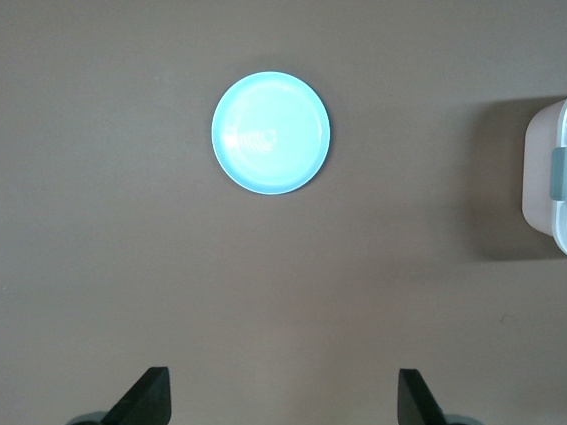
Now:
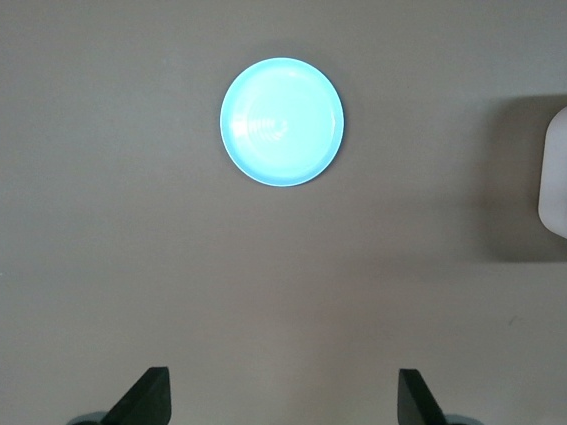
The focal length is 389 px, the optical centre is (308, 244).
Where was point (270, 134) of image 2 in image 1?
[260, 145]
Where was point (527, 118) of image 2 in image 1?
[507, 121]
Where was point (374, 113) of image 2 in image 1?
[359, 121]
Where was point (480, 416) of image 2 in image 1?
[479, 416]
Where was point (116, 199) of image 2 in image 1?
[114, 212]
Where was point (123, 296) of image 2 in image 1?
[123, 306]
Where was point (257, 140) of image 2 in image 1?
[248, 151]
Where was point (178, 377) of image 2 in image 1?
[177, 382]
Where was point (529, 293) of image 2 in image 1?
[518, 290]
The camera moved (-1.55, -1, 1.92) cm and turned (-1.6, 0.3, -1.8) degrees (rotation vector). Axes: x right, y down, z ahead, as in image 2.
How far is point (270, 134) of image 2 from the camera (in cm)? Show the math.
Match in image 1: (260, 145)
Lens distortion: small
With the camera's turn undone = (260, 145) rotated by (1.6, -0.3, 1.8) degrees = (261, 132)
Parallax in x = 261 - 270 = -9 px, too small to triangulate
Depth ≈ 59.2 cm
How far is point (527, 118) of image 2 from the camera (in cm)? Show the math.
Match in image 1: (507, 121)
Lens distortion: small
With the camera's turn undone = (507, 121) rotated by (1.6, -0.3, 1.8) degrees = (510, 116)
Parallax in x = 510 - 527 = -17 px
Pixels from centre = 510 - 308 = 202 px
Depth = (focal length × move right - pixels from centre × move ahead) / parallax = (389 × (-1.55) - 202 × 1.92) / (-17) = (-602.95 - 387.84) / (-17) = -990.79 / (-17) = 58.3 cm
